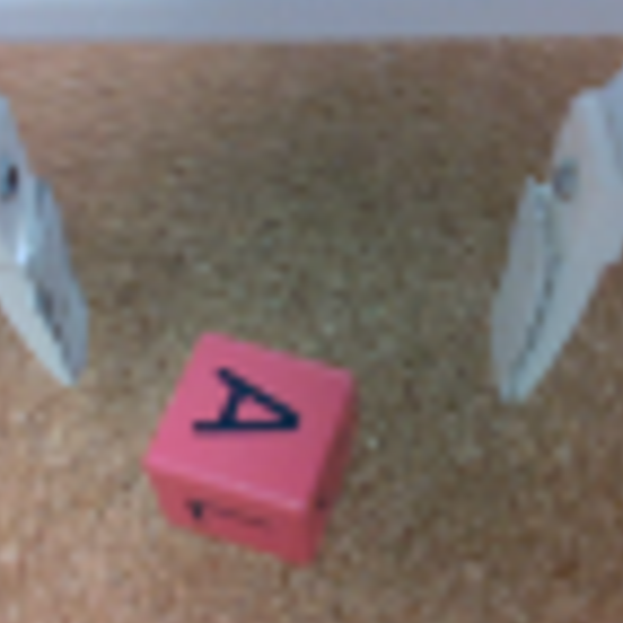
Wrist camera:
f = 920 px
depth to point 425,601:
20.5 cm
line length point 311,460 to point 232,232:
9.8 cm
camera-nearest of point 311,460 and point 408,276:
Point 311,460
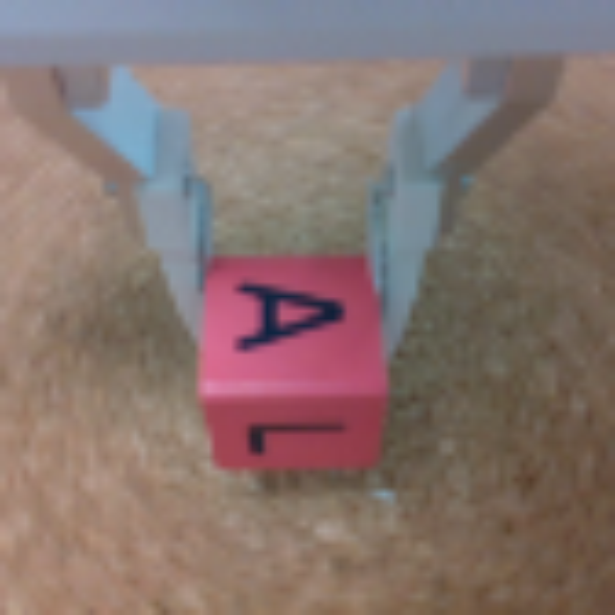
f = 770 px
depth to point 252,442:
17.4 cm
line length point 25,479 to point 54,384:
2.9 cm
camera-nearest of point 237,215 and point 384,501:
Point 384,501
